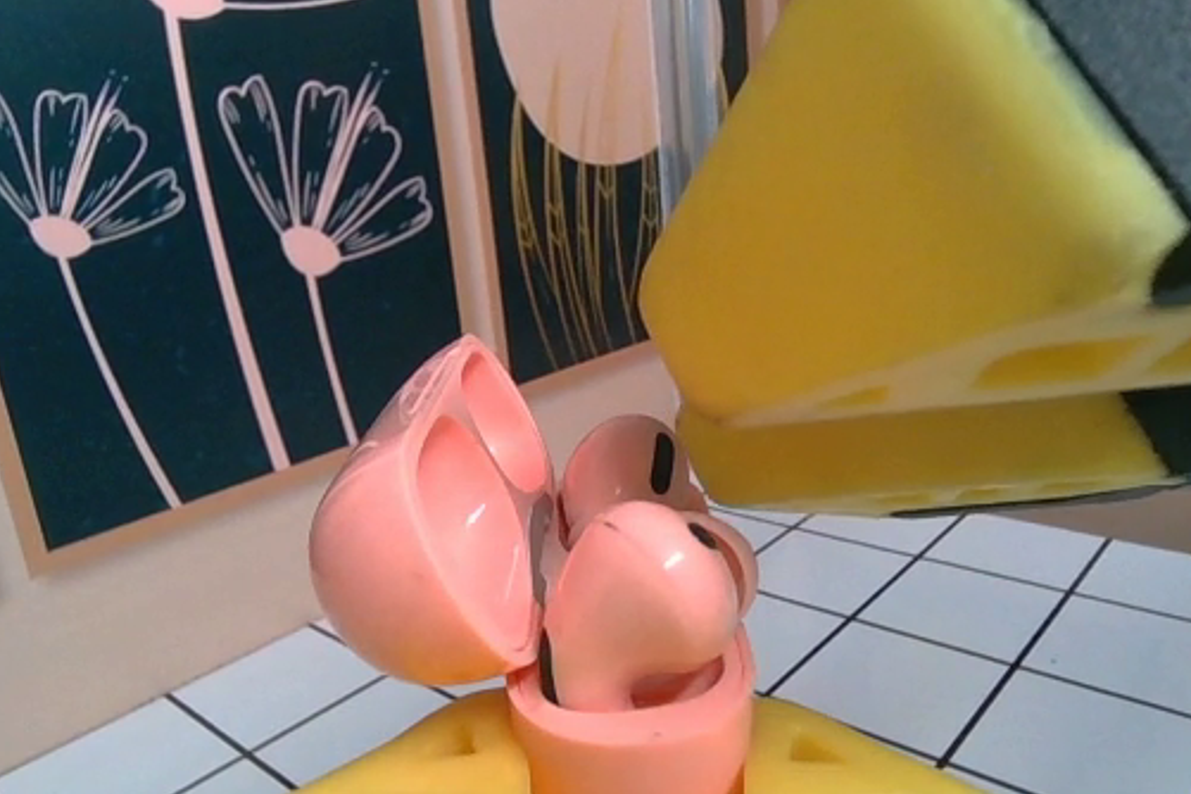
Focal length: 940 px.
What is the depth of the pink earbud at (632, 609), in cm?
7.9
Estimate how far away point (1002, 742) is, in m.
0.46
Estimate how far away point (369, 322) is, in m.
0.65
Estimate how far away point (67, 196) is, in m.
0.50
